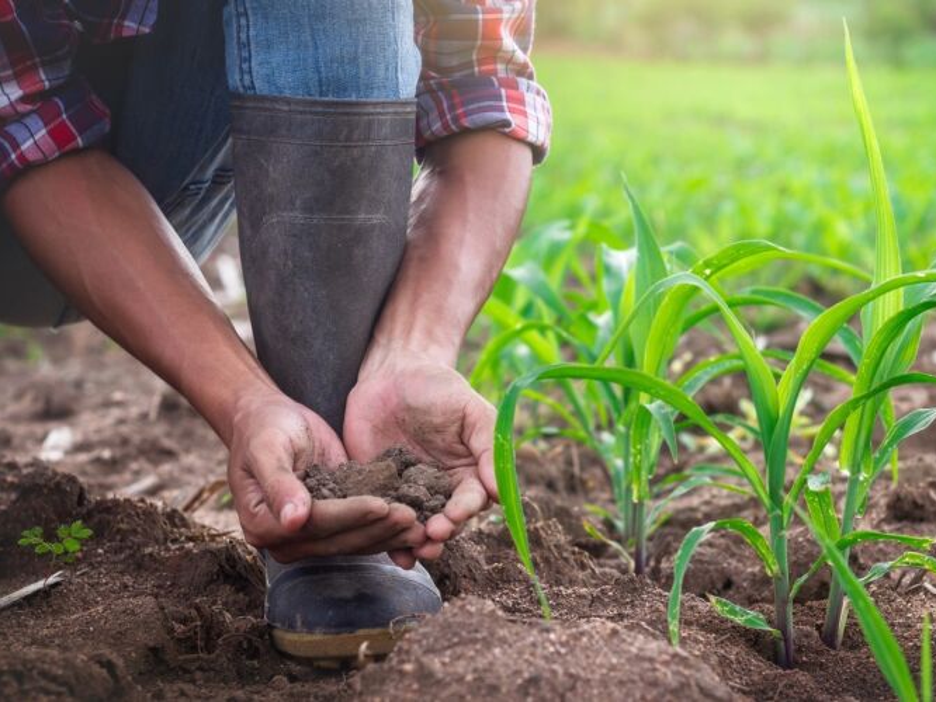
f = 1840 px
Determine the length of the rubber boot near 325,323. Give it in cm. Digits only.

37.5

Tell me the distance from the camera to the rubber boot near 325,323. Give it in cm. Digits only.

123.0

